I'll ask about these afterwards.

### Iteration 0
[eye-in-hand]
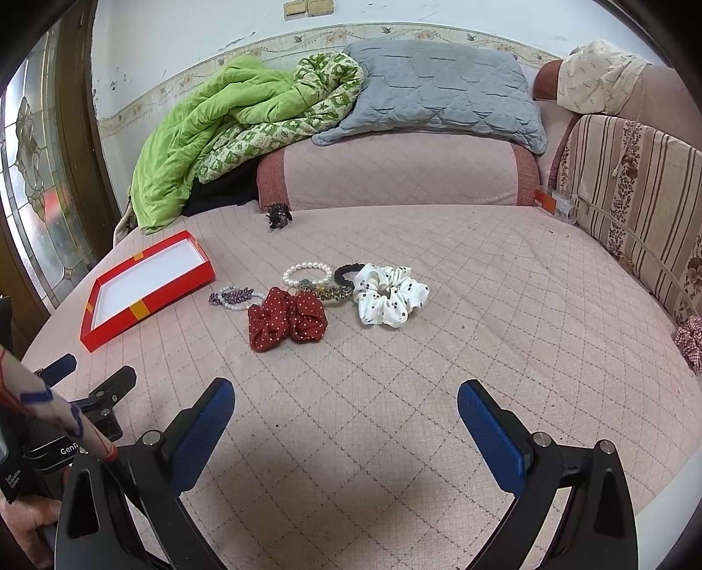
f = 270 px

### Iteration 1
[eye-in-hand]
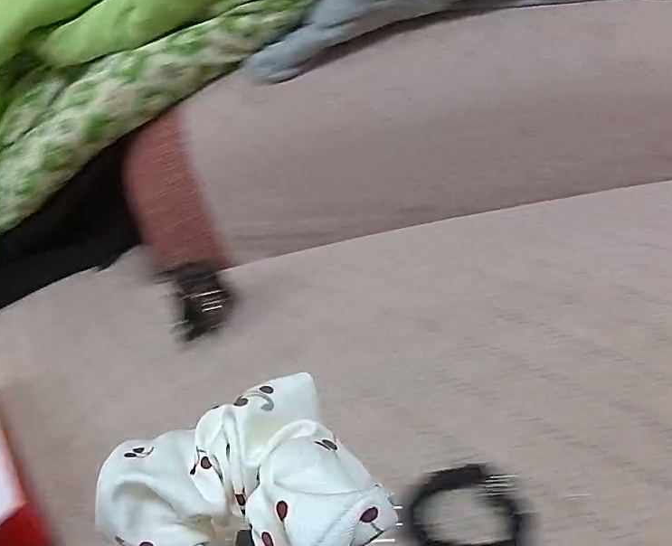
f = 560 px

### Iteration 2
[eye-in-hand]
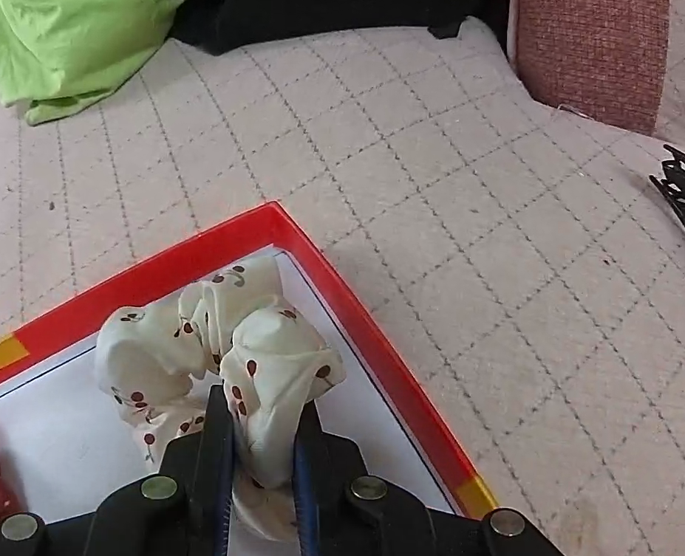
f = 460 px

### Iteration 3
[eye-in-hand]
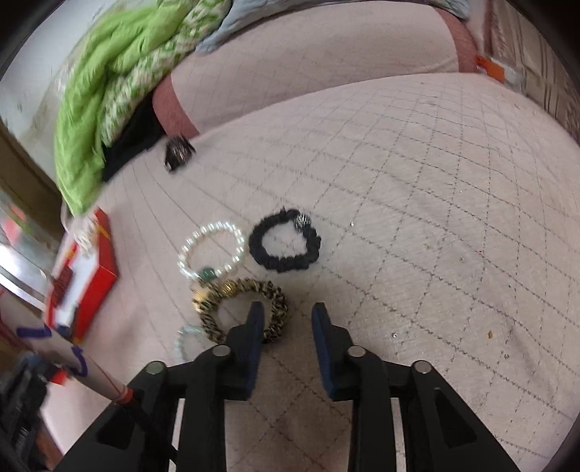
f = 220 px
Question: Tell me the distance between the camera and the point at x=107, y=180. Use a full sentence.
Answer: From where the picture was taken, the point at x=107, y=180 is about 45.9 cm away.

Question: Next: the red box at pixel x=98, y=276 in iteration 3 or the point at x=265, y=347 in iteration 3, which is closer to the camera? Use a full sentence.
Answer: Looking at the red box at pixel x=98, y=276 in iteration 3 and the point at x=265, y=347 in iteration 3, what sits nearer the lens is the point at x=265, y=347 in iteration 3.

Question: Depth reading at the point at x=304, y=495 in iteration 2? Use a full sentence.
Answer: The estimated depth of the point at x=304, y=495 in iteration 2 from the camera is 7.9 cm.

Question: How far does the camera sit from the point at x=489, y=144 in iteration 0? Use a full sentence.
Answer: Seen from the camera, the point at x=489, y=144 in iteration 0 lies at a depth of 56.5 cm.

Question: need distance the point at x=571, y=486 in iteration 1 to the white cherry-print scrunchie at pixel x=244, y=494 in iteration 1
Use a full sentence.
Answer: Taking depth into account, the point at x=571, y=486 in iteration 1 and the white cherry-print scrunchie at pixel x=244, y=494 in iteration 1 are 17.5 cm apart.

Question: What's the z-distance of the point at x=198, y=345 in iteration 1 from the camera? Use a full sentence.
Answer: The camera is separated from the point at x=198, y=345 in iteration 1 by 41.9 cm.

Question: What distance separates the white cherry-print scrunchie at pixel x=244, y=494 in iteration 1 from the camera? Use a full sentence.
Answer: The white cherry-print scrunchie at pixel x=244, y=494 in iteration 1 is at a depth of 12.0 cm.

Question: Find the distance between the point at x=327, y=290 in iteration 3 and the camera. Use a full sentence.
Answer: The camera is separated from the point at x=327, y=290 in iteration 3 by 14.2 cm.

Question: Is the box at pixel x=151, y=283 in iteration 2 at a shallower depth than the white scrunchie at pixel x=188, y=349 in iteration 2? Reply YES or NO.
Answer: NO.

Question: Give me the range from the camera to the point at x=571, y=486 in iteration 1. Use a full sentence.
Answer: Looking through the camera, the point at x=571, y=486 in iteration 1 is about 22.7 cm away.

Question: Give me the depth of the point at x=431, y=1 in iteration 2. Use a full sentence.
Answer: The point at x=431, y=1 in iteration 2 appears at a camera distance of 28.5 cm.

